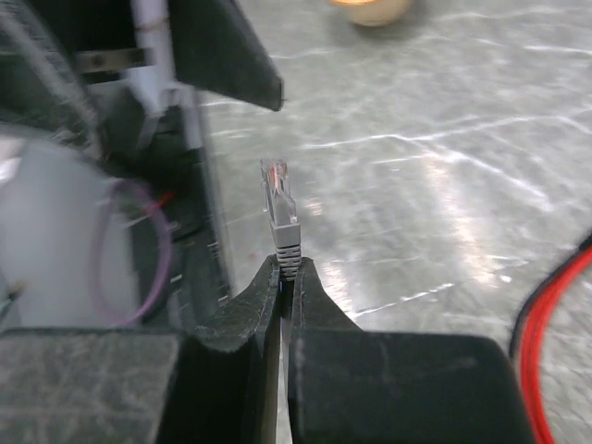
Estimate how far from the lens pixel (573, 118) is. approximately 319 millimeters
I want to know how far pixel (430, 294) is from the camera. approximately 323 millimeters
What's the z-distance of pixel (333, 117) from the camera? approximately 416 millimeters
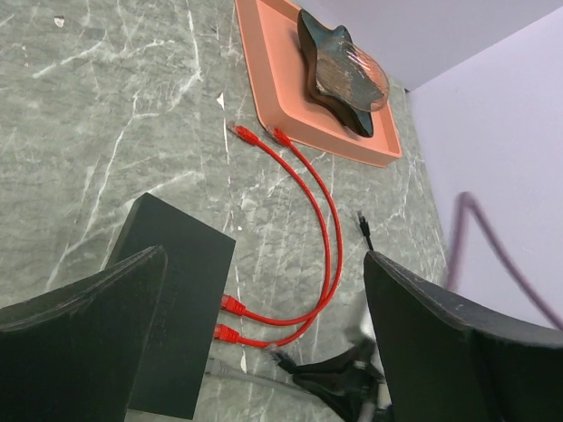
Estimate how far from the lens pixel (285, 385) is. approximately 368 millimeters
I want to know how far pixel (176, 415) is from the camera. approximately 261 millimeters
What's the z-distance of pixel (241, 388) from the camera? approximately 333 millimeters
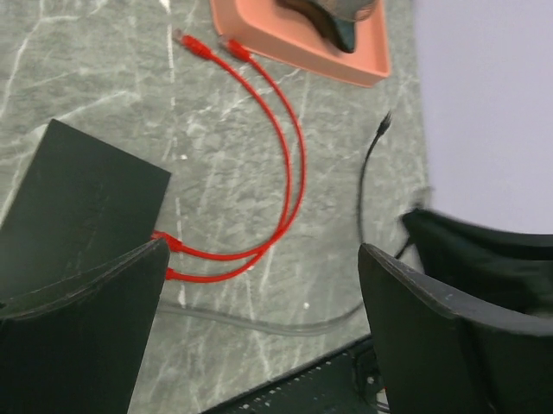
Estimate how far from the lens pixel (380, 101) is. approximately 625 millimeters
I want to know how far pixel (197, 137) is from the camera. approximately 354 millimeters
What's the z-distance of pixel (105, 392) from the camera? approximately 97 millimeters
